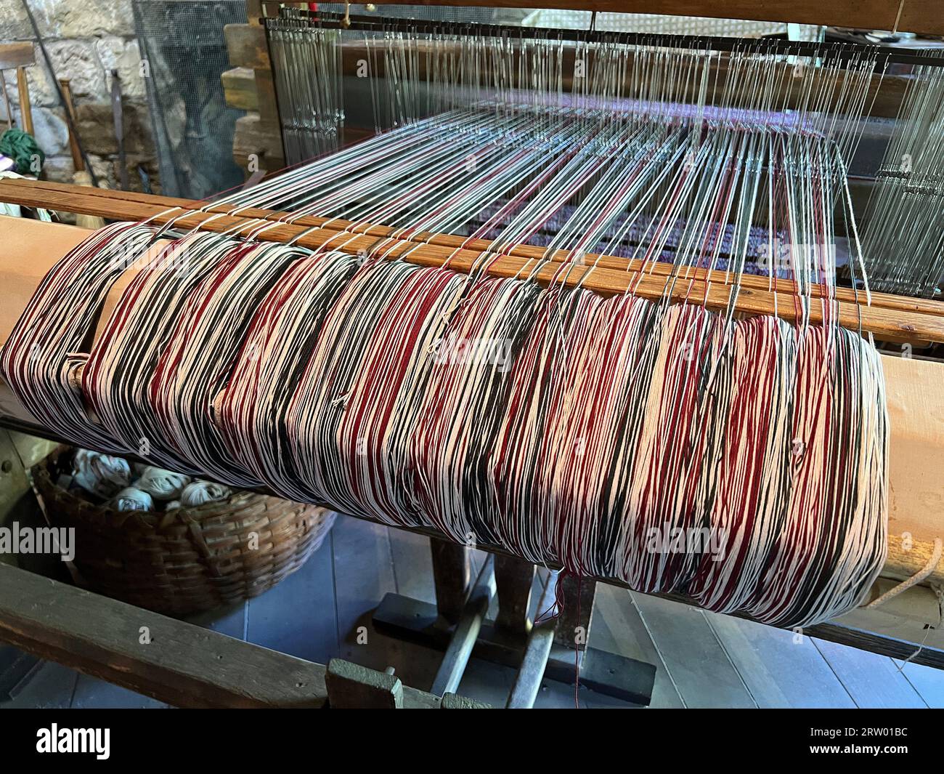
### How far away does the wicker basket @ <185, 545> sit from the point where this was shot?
128.1 cm.

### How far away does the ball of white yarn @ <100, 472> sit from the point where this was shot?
139.5 cm.

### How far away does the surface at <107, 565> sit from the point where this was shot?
131.3 cm.

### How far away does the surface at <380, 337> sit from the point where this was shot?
70.6 cm.

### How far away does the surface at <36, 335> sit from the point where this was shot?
74.2 cm.

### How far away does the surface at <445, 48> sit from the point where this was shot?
114.6 cm.

